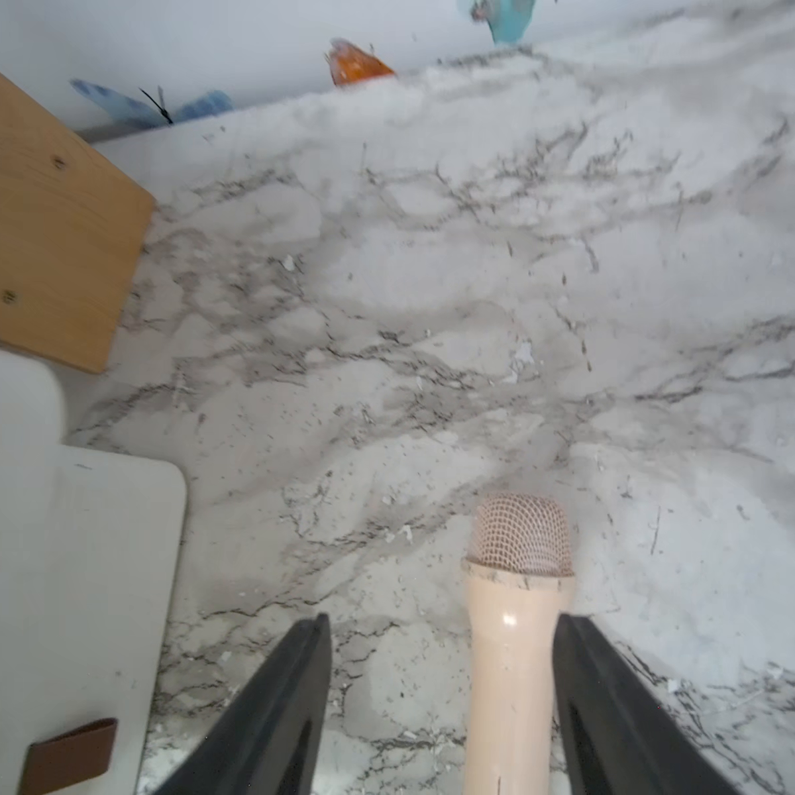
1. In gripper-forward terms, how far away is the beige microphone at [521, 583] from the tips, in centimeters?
Roughly 6.3 cm.
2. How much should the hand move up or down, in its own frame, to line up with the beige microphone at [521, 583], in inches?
Down 2.0 in.
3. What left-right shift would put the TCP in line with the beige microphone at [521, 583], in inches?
Right 1.4 in.
